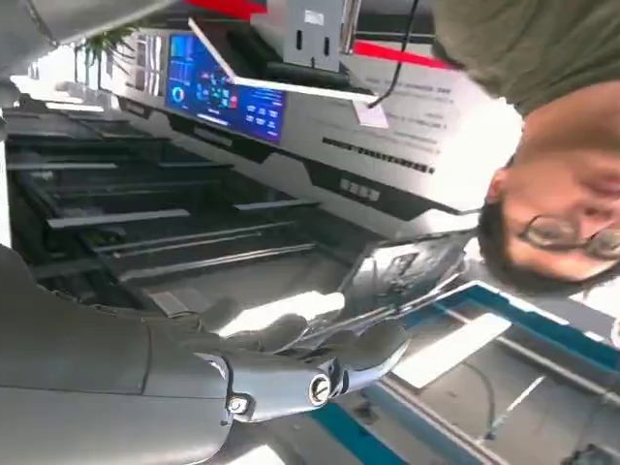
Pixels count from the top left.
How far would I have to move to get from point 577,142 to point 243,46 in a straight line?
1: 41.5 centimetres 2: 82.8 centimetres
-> 2
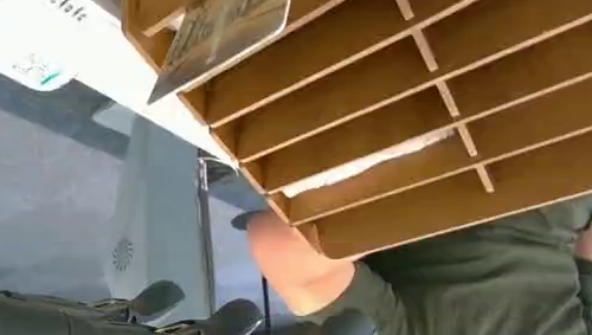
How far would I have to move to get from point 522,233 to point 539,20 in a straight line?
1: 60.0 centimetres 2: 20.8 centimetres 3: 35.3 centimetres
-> 1
